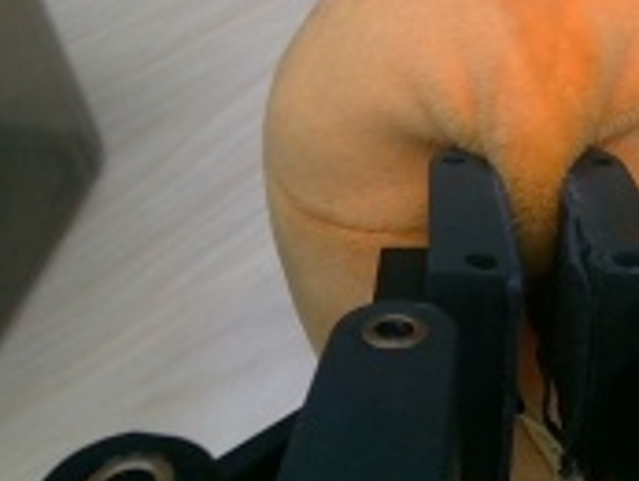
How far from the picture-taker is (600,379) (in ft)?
0.252

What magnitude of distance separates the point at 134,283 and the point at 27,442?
62 mm

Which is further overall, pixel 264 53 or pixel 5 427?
pixel 264 53

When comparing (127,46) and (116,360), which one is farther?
(127,46)

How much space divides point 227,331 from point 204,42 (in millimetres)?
157

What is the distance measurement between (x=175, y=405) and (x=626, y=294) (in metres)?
0.221

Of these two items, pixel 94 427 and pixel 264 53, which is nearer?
pixel 94 427

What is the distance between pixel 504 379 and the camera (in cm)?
8.0

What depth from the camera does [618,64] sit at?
9.2 centimetres

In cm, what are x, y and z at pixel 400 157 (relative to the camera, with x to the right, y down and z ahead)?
(1.1, -1.1, 10.4)

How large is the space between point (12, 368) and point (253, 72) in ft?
0.502

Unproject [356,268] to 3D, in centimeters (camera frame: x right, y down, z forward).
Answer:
(0.6, 0.4, 11.8)

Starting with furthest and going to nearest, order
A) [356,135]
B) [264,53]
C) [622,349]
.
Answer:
[264,53], [356,135], [622,349]

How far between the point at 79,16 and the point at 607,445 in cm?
38.7

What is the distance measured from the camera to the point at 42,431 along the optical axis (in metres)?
0.280

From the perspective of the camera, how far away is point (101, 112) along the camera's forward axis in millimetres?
367

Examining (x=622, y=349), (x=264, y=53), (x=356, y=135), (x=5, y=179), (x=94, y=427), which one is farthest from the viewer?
(x=264, y=53)

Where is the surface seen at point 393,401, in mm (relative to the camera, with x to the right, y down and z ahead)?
(6, 12, 64)

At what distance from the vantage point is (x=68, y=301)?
1.016 ft

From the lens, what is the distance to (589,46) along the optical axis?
0.091 m

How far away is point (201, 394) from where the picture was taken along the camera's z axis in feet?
0.904

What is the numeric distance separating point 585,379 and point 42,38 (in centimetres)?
26.7

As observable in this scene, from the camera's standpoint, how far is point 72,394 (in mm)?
287
